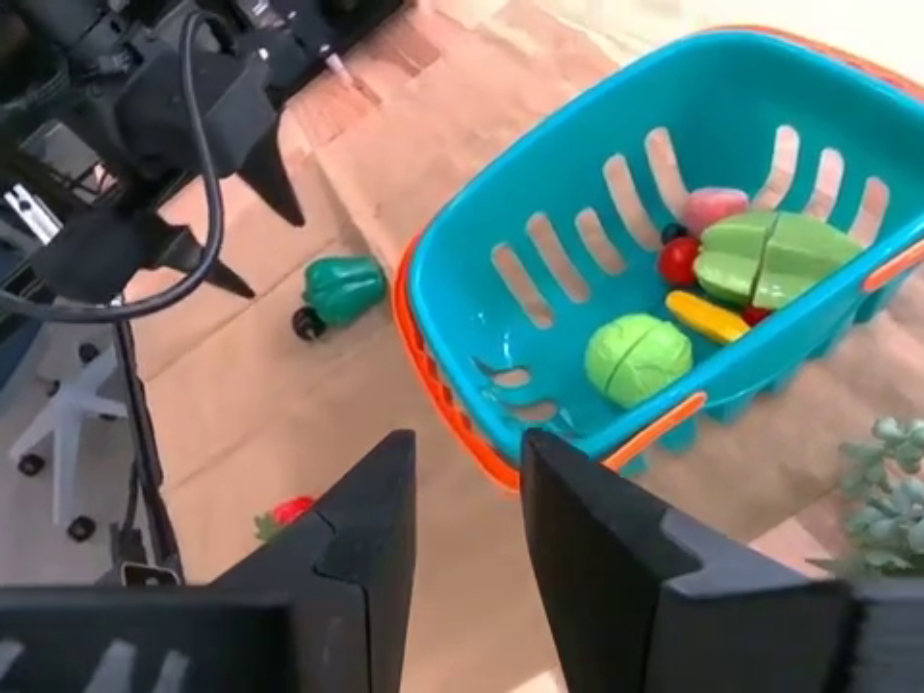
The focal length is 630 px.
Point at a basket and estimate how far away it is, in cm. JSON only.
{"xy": [744, 79], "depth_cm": 31.5}
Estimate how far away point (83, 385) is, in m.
1.902
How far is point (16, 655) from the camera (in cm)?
3.6
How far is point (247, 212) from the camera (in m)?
0.595
